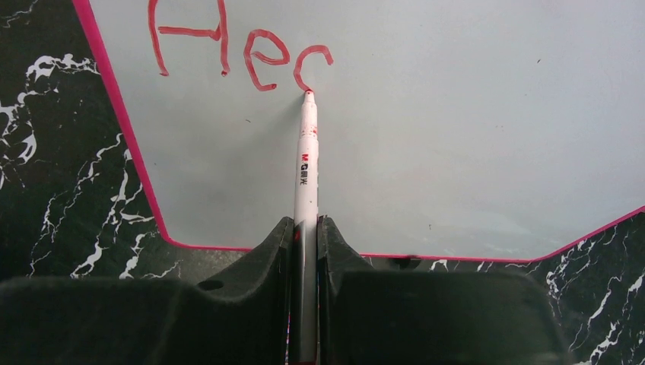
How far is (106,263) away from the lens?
32.0 cm

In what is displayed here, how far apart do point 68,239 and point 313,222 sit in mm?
300

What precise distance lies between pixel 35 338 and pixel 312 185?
11.5cm

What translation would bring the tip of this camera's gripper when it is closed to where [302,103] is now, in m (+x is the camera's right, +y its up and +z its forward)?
(-0.003, 0.060, 0.020)

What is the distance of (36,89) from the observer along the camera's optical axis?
11.79 inches

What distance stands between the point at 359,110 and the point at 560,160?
0.529 ft

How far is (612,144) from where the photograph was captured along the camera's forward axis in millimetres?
224

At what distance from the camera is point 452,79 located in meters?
0.166

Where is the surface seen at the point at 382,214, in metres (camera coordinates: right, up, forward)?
(0.049, -0.023, 0.275)

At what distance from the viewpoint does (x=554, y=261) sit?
0.431 metres

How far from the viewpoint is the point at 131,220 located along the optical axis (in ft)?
1.058

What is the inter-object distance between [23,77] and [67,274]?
18.6 cm

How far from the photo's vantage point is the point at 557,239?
1.176ft

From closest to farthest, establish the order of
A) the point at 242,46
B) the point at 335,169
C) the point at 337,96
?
the point at 242,46
the point at 337,96
the point at 335,169

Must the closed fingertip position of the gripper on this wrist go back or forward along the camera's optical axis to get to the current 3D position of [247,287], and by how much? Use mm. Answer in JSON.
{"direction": "back", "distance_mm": 76}

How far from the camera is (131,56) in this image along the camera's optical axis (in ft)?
0.453

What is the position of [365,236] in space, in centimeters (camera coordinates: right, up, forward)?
(3.9, -4.6, 30.6)

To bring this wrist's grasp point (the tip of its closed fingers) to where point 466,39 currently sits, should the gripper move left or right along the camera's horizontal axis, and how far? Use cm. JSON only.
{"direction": "right", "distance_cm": 7.2}

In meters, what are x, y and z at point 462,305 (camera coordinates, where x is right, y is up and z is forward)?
(0.013, -0.012, 0.032)

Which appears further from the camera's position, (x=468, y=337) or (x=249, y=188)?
(x=249, y=188)

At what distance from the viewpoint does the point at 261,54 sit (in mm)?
144

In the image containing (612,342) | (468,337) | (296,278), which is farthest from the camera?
(612,342)

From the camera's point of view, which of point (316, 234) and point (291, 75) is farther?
point (291, 75)

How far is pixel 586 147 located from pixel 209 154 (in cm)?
24.9

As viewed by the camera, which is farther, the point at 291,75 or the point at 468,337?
the point at 291,75

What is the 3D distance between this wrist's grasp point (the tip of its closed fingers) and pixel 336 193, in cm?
9.5

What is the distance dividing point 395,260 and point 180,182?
0.258 meters
